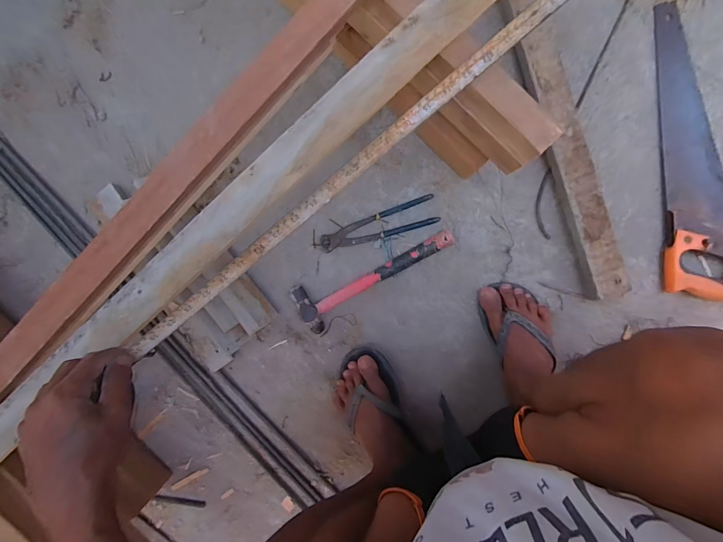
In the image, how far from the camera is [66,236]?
681mm

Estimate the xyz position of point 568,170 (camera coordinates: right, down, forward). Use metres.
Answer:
(0.349, -0.169, 0.601)

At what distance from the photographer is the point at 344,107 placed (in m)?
0.40

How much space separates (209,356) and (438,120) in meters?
0.57

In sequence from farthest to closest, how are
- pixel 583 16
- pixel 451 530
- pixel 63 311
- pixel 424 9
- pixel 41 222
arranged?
pixel 41 222 → pixel 583 16 → pixel 63 311 → pixel 424 9 → pixel 451 530

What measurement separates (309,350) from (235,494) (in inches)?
12.70

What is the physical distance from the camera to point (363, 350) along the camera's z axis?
0.65 meters

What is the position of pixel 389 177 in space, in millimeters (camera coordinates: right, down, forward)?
(51, -173, 659)

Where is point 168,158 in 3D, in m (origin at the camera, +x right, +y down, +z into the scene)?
(-0.227, -0.132, 0.422)

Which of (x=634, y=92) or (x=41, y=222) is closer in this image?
(x=634, y=92)

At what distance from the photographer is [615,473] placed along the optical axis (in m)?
0.24

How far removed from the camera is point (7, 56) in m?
0.67

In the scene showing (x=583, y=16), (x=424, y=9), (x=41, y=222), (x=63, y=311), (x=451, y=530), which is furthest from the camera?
(x=41, y=222)

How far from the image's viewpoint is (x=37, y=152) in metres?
0.69

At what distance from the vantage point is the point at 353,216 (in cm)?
66.9

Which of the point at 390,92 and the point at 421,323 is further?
the point at 421,323

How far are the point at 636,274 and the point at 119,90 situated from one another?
1.02 m

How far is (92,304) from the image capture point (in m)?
0.43

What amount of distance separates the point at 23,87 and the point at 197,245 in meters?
0.61

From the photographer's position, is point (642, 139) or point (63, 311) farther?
point (642, 139)

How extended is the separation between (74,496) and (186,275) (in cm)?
22.5

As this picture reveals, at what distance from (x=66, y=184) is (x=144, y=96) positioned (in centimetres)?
22.3

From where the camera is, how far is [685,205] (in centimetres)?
60.1
